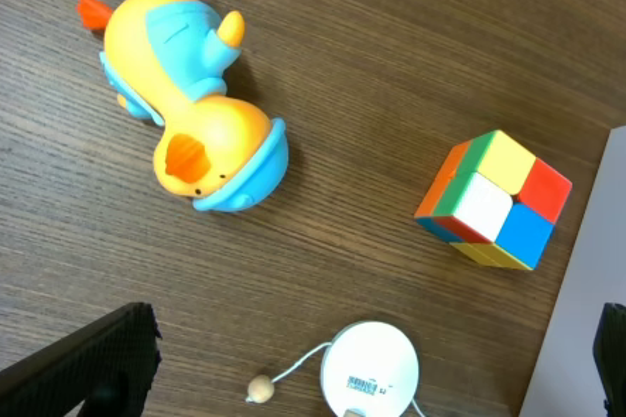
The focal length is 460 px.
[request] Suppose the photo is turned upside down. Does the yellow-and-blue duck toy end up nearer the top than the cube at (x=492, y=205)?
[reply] no
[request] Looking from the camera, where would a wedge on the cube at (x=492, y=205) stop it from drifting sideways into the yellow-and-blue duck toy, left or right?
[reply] left
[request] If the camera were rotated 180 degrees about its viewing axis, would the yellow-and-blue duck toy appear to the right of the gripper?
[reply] yes
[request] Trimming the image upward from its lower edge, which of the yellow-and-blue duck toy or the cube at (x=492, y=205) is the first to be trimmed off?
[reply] the cube
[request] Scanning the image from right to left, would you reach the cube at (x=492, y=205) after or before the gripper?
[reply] before
